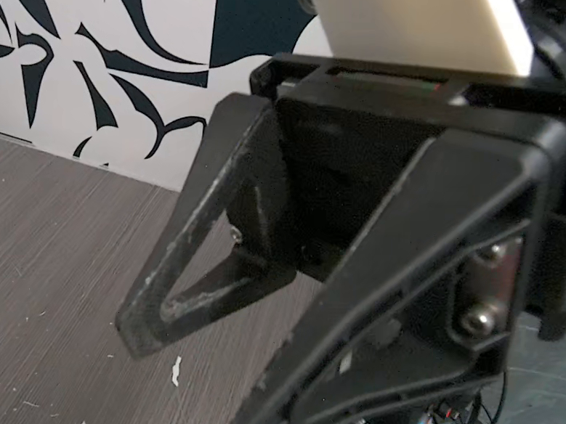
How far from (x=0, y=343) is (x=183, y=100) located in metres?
0.42

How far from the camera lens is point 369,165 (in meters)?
0.15

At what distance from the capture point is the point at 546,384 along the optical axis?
58.6 cm

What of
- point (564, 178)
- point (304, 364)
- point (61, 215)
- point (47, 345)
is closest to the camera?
point (304, 364)

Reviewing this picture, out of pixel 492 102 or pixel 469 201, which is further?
pixel 492 102

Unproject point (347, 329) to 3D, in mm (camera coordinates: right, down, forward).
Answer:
(13, 25, 116)

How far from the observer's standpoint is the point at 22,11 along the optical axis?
2.284 feet

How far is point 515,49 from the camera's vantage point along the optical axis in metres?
0.15

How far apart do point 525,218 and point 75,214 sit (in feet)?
2.01

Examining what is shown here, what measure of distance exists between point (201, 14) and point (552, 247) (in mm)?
598

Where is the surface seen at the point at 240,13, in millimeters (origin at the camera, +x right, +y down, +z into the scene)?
(-61, -234, 650)

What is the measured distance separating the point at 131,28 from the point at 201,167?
2.021 ft

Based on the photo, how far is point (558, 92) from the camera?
0.440 feet

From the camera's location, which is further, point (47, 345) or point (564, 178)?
point (47, 345)

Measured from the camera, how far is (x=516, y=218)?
5.17 inches

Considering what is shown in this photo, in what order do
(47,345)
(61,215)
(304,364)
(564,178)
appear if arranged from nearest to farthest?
(304,364) < (564,178) < (47,345) < (61,215)

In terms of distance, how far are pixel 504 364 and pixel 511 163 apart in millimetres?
56

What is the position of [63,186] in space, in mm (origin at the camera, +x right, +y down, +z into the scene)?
(-328, -38, 686)

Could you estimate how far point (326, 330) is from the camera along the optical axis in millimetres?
115

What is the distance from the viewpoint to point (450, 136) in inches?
5.02

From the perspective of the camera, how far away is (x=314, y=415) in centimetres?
12.2

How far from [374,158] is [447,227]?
0.03 m
